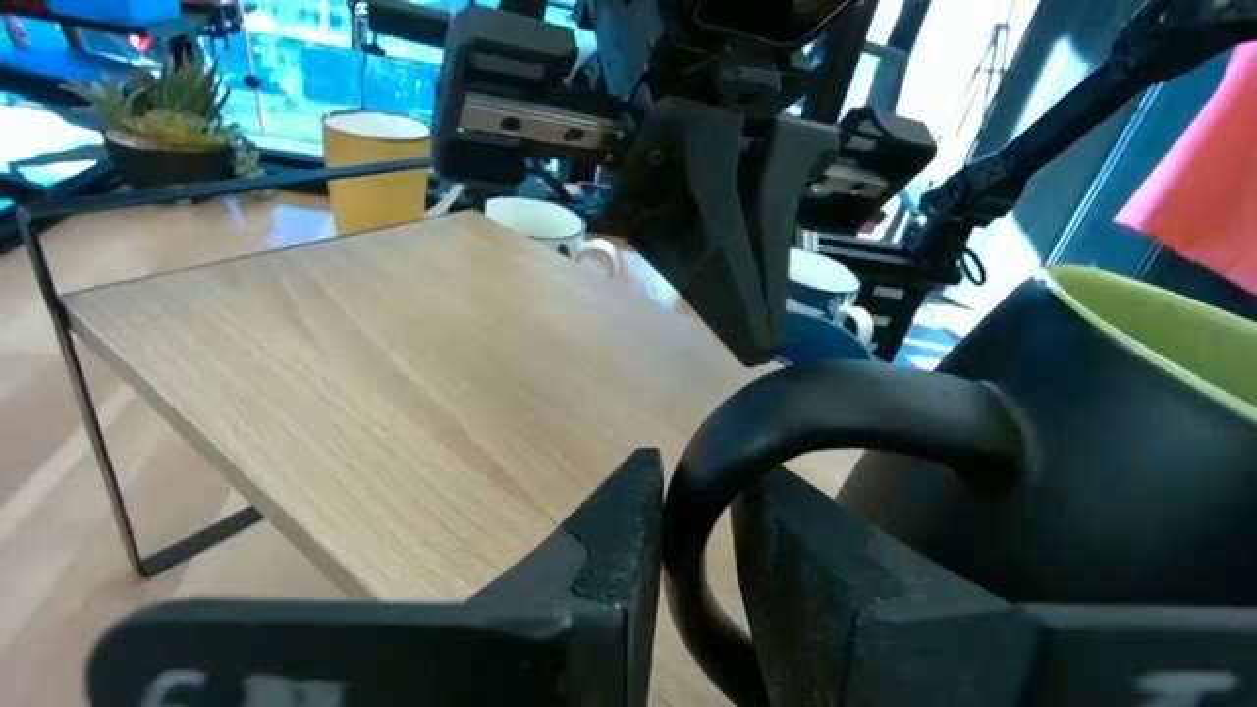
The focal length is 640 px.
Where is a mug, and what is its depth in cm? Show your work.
Position in the image: (539, 218)
Edges: (497, 198), (618, 259)
Size in the image = √((618 − 497)² + (259 − 198)²) = 136 px
Actual size ≈ 10.7 cm
Distance from the camera = focal length × actual size ÷ size in the image = 640 × 10.7 ÷ 136 = 50.4 cm
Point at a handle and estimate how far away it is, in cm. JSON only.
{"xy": [835, 403], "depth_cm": 8.9}
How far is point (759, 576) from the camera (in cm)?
8.7
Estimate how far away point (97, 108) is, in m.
0.575
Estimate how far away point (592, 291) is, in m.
0.330
